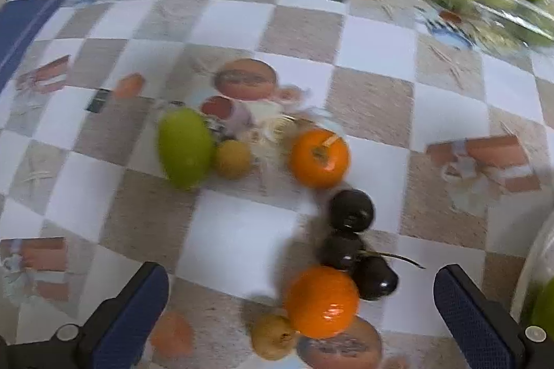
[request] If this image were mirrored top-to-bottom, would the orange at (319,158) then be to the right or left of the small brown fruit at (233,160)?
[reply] Right.
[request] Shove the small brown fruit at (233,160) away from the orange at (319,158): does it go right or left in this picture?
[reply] Left.
